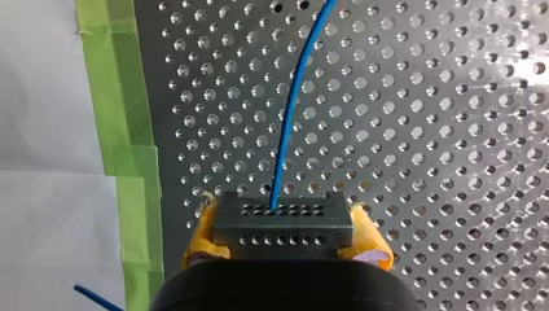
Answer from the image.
Operator: i need the depth for the spot at pixel (359,290)
a: 15.1 cm b: 8.2 cm
Robot: b: 8.2 cm
Operator: i need the depth for the dark connector at (284,223)
a: 21.3 cm b: 12.2 cm
Robot: b: 12.2 cm
Operator: i need the depth for the perforated table at (421,130)
a: 7.6 cm b: 15.0 cm c: 29.5 cm d: 3.9 cm
Robot: c: 29.5 cm
Operator: i need the depth for the spot at pixel (163,255)
a: 23.0 cm b: 35.2 cm c: 15.0 cm
Robot: b: 35.2 cm
